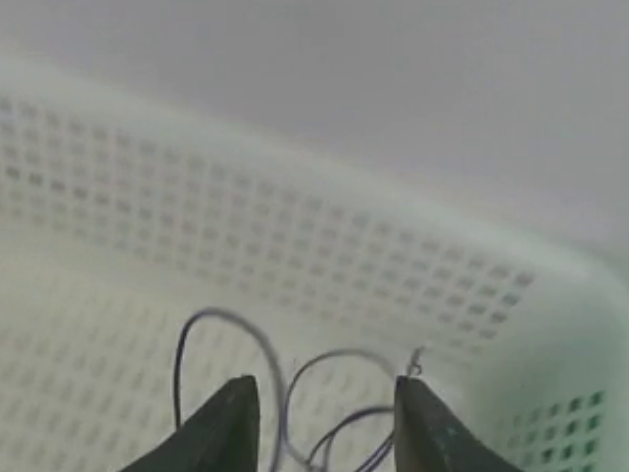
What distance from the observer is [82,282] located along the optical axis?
40.9 cm

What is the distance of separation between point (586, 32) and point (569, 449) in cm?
16.7

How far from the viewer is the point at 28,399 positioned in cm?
37.9

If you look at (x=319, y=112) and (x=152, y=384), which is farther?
(x=152, y=384)

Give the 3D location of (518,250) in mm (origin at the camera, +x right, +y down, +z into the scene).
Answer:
(84, 6, 337)

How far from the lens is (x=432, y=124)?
31.2 centimetres

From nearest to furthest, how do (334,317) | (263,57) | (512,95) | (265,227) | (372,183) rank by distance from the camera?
(512,95) → (263,57) → (372,183) → (265,227) → (334,317)

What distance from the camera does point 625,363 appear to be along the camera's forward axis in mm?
320

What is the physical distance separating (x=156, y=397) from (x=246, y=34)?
17.9 cm

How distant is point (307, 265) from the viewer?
0.381 metres

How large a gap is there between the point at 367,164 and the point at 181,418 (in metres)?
0.148

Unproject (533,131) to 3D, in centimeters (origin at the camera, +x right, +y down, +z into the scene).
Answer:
(7.9, -3.7, 29.8)

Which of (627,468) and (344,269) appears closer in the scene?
(627,468)

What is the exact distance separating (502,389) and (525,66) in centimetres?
17.0

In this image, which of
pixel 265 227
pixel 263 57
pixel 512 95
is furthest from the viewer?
pixel 265 227

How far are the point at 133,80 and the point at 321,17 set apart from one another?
98mm

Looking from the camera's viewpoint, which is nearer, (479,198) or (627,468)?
(627,468)

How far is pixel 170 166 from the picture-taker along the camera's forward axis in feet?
1.170

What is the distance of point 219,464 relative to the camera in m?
0.101

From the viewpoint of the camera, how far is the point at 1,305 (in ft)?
1.305

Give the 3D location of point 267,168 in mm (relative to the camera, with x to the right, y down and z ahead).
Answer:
(-19, -27, 341)

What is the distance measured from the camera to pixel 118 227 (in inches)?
15.64
